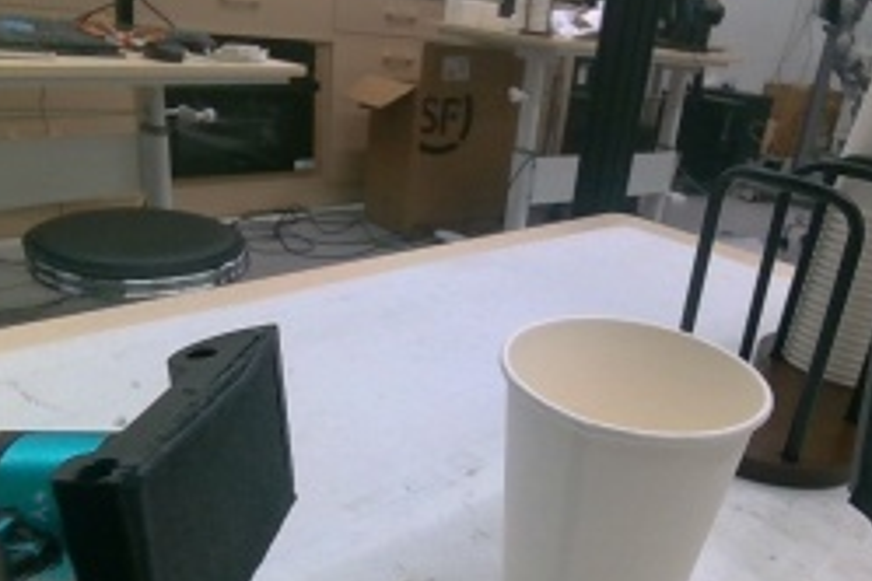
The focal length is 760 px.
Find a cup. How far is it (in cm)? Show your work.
Position in the image: (628, 484)
Edges: (506, 498), (723, 498)
Size in the image = 723 - 506 = 217 px
Physical size ≈ 5.9 cm
Depth = focal length * physical size / size in the image = 760 * 5.9 / 217 = 20.7 cm
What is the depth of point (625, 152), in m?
1.540
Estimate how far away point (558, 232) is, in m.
0.677
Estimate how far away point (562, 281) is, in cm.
55.5
